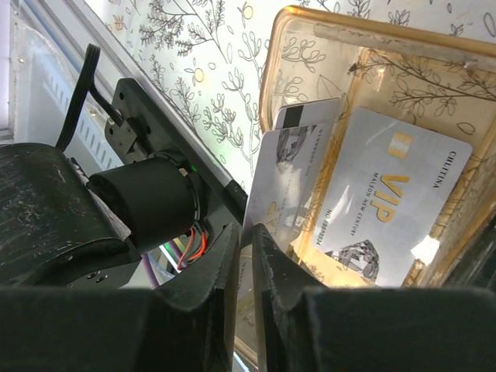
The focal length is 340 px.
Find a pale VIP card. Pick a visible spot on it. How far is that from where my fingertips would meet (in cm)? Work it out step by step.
Where the fingertips would meet: at (245, 231), depth ≈ 14.9 cm
Pale VIP card: at (400, 163), depth ≈ 16.0 cm
Forward = object depth - fingertip depth = 16.0 - 14.9 = 1.1 cm
Right of the fingertips ≈ 7.4 cm
Down from the fingertips ≈ -3.1 cm
Total distance = √(forward² + right² + down²) = √(1.1² + 7.4² + (-3.1)²) = 8.1 cm
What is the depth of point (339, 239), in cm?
19.4
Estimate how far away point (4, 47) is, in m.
0.403
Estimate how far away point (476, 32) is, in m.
0.129
